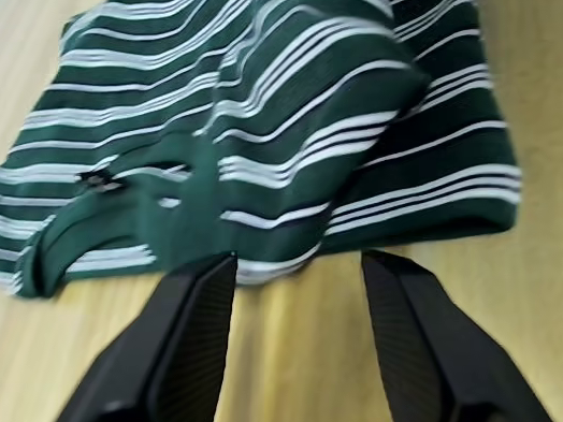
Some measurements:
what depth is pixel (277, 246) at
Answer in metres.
Close to 0.129 metres.
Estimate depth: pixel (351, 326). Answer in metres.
It's roughly 0.114 metres from the lens.
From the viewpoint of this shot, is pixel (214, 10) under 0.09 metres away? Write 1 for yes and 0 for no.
0
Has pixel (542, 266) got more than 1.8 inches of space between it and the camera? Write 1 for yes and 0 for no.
1
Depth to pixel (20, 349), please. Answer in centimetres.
18.4 centimetres.
